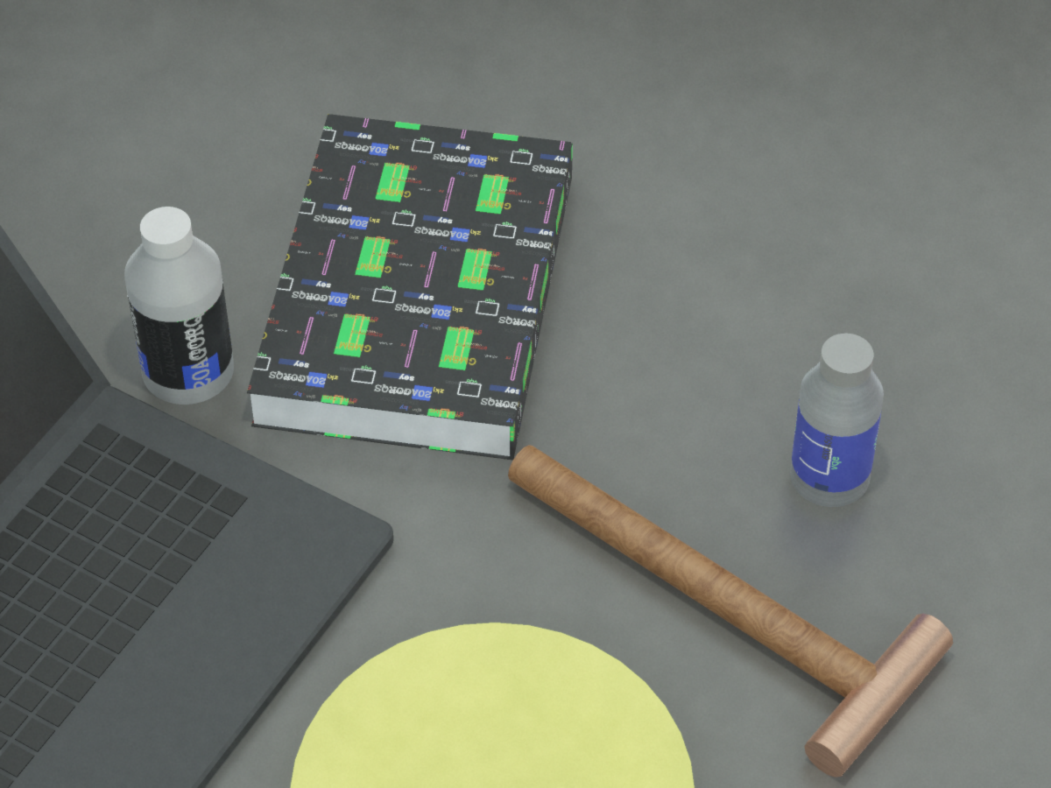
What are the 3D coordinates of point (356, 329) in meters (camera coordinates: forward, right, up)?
(1.668, -0.105, 0.040)

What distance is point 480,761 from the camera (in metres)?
1.509

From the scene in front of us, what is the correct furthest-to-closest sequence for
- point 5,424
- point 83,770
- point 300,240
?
point 300,240 > point 5,424 > point 83,770

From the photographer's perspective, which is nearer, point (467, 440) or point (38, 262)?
point (467, 440)

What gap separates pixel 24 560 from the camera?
5.199 feet

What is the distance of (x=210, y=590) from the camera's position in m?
1.572

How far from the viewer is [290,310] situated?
1.678 meters

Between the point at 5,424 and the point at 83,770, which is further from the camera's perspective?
the point at 5,424

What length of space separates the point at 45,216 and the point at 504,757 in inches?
20.33

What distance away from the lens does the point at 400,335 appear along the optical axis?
1665 mm

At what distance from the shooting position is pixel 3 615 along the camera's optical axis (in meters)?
1.561

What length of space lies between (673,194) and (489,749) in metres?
0.447

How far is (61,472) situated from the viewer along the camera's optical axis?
1626mm

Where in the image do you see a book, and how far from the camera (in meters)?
(414, 287), 1.690 meters

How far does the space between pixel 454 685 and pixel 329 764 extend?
0.291ft

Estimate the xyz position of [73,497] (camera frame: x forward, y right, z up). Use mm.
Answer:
(1614, -272, -62)

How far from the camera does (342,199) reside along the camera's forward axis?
173.8 centimetres

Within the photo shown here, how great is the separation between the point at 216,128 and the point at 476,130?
0.176 meters
